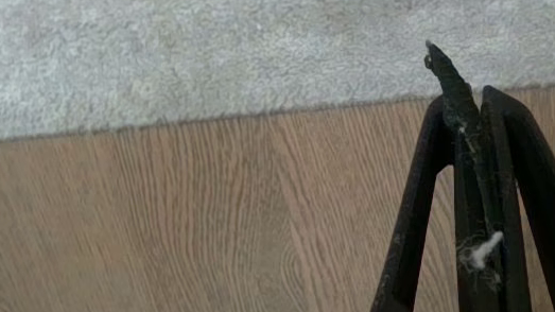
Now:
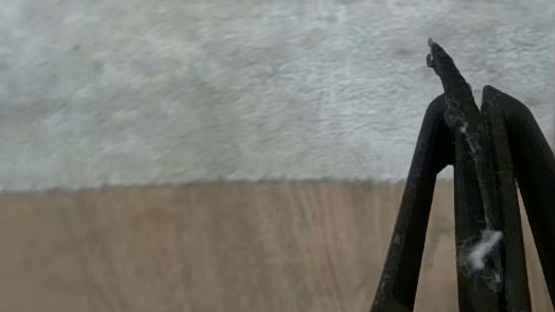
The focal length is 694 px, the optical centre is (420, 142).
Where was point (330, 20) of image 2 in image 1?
out of view
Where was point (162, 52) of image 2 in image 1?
out of view
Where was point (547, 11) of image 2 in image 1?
out of view
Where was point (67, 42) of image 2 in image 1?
out of view
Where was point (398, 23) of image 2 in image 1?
out of view
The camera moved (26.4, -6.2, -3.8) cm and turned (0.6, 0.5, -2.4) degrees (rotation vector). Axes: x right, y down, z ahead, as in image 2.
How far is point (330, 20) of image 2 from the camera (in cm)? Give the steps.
Match in image 1: out of view, so can't triangulate
Estimated depth ≈ 46.0 cm
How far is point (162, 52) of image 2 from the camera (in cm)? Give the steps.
Match in image 1: out of view, so can't triangulate
Estimated depth ≈ 47.5 cm
